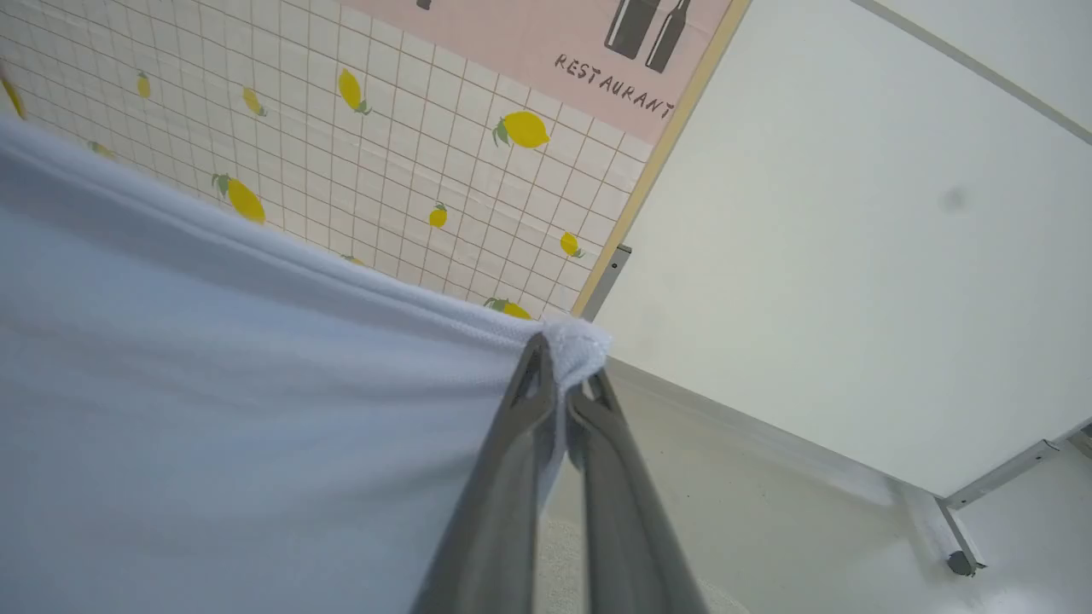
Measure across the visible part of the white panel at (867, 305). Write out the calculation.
True span ~ 85.1 cm
Endpoints: (810, 441), (969, 69)
Span in the image = sqrt((969 - 810)**2 + (441 - 69)**2) = 405 px
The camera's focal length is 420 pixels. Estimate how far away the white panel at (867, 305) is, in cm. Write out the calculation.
Distance from the camera = focal length * true span / span in the image = 420 * 85.1 / 405 = 88.3 cm
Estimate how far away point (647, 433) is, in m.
1.037
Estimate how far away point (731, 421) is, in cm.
112.3
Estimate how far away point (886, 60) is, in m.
0.631
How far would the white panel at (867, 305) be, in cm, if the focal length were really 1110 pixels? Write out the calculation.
Distance from the camera = focal length * true span / span in the image = 1110 * 85.1 / 405 = 233.2 cm
